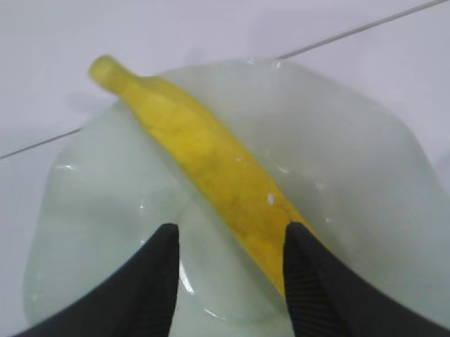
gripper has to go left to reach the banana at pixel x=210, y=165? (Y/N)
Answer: Y
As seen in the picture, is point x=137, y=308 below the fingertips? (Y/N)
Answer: Y
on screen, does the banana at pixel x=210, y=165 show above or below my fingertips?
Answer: above
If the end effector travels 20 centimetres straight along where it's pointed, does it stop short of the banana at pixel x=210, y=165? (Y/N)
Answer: N
